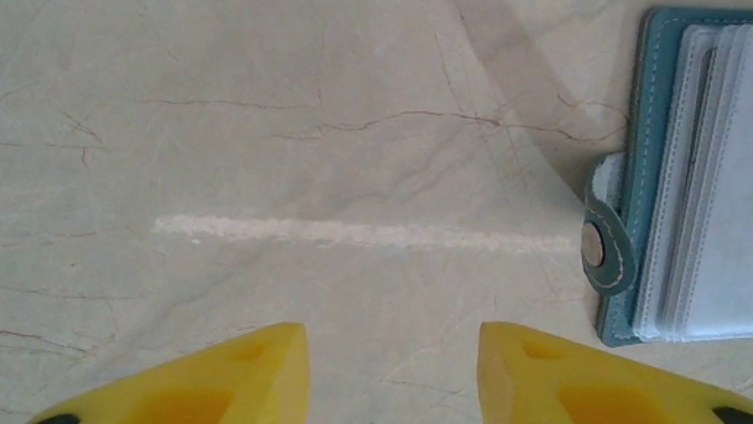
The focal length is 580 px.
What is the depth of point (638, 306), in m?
0.172
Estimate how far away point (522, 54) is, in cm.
15.0
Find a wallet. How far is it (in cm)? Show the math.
Location: (723, 231)
Endpoints: (723, 9), (723, 338)
Size in pixels = 338 - 9 = 329 px
Actual size ≈ 9.9 cm
Distance = focal length · actual size / size in pixels = 580 · 9.9 / 329 = 17.5 cm
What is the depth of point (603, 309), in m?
0.176
